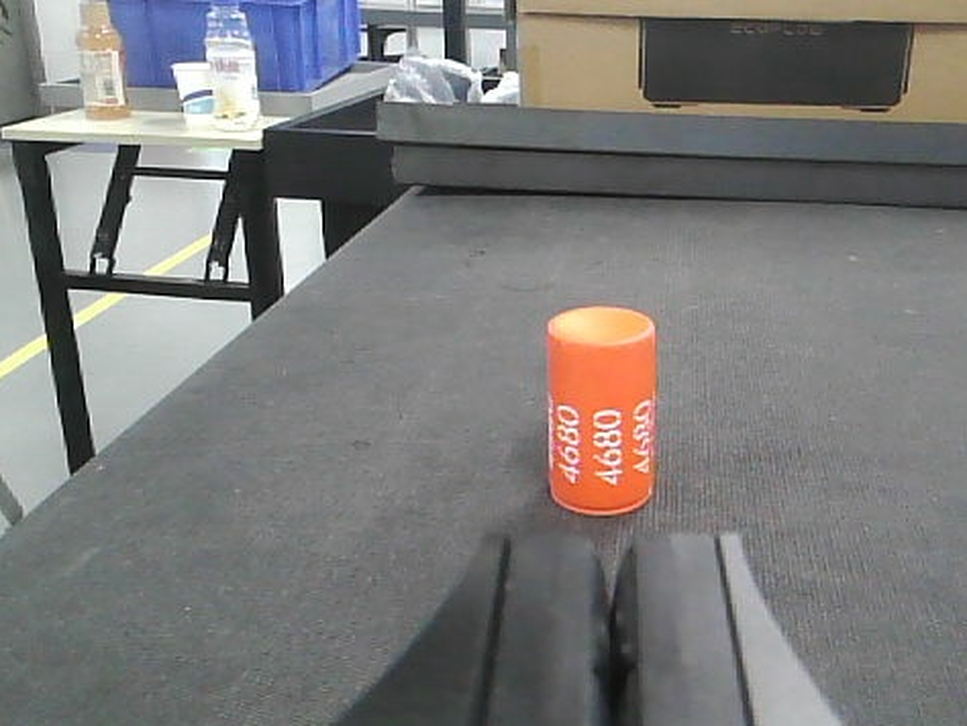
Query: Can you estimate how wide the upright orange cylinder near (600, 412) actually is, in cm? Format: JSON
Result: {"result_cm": 4.5}
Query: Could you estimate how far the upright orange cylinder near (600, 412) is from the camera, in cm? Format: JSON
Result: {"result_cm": 40.9}
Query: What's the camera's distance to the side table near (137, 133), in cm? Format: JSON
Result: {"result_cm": 140.7}
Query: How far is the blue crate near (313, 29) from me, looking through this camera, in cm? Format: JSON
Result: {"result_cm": 160.5}
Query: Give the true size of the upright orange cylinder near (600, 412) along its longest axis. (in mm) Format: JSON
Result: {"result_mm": 88}
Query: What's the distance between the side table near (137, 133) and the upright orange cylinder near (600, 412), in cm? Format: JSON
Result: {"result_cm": 121.9}
